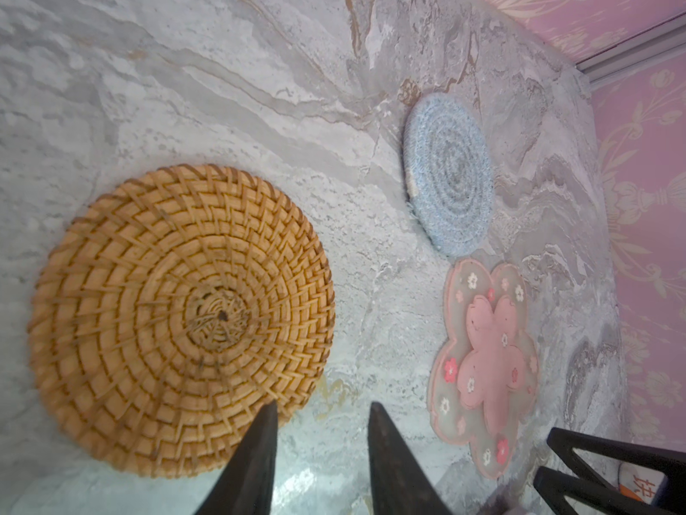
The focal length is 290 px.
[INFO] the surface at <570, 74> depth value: 0.401 metres
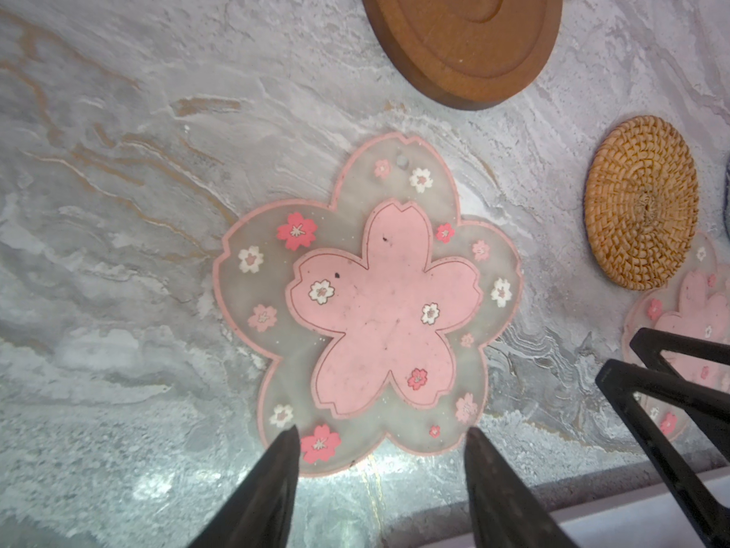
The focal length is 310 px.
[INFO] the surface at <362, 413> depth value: 0.150 metres
